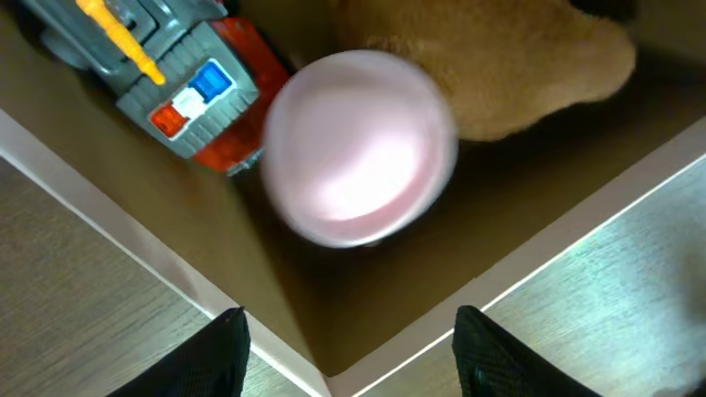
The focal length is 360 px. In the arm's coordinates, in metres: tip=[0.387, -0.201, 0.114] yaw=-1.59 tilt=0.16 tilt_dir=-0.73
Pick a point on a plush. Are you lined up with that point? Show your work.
Plush: pixel (521, 58)
Where the gripper would land: (331, 188)
Error right in the picture ~ 0.057 m
Error up in the picture ~ 0.069 m
Picture right, in the arm's axes = (cos(yaw), sin(yaw)) = (cos(-1.59), sin(-1.59)) = (-0.019, -1.000)
Picture up, in the arm's axes = (-sin(yaw), cos(yaw)) = (1.000, -0.019)
Move = error right * picture right + error up * picture up = 0.057 * (-0.019, -1.000) + 0.069 * (1.000, -0.019) = (0.068, -0.058) m
Target = tip + move = (0.387, -0.201) + (0.068, -0.058) = (0.455, -0.259) m
Distance to move = sqrt(0.068**2 + (-0.058)**2) = 0.089 m
Lined up (within 0.02 m)? 0.089 >= 0.02, so no
